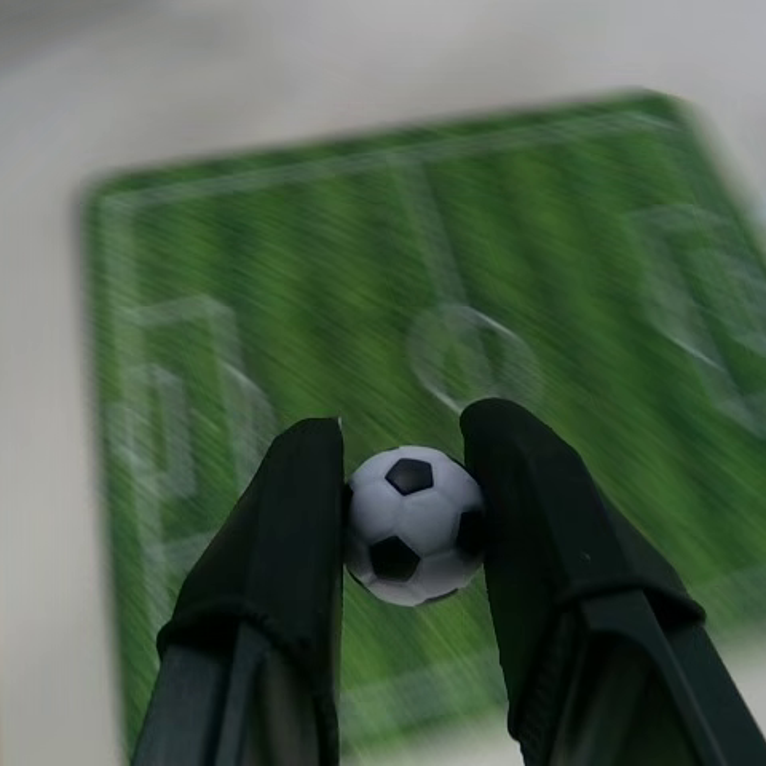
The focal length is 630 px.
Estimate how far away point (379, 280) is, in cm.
21.4
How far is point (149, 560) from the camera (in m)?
0.170
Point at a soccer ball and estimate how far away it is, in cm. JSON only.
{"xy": [414, 521], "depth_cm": 8.0}
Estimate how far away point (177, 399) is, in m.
0.192
